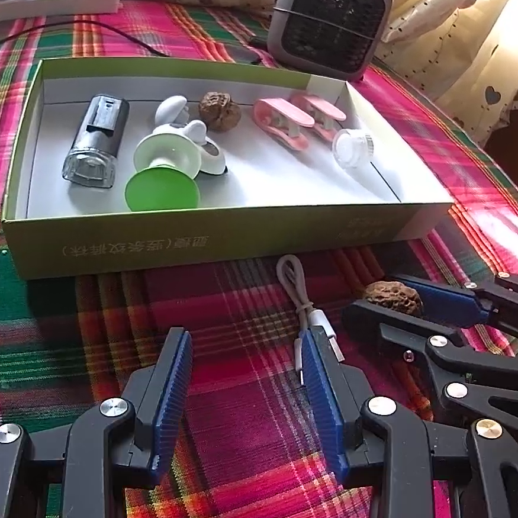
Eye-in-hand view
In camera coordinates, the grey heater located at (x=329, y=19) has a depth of 31.9 cm.
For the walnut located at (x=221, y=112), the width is 2.7 cm.
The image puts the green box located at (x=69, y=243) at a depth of 12.4 cm.
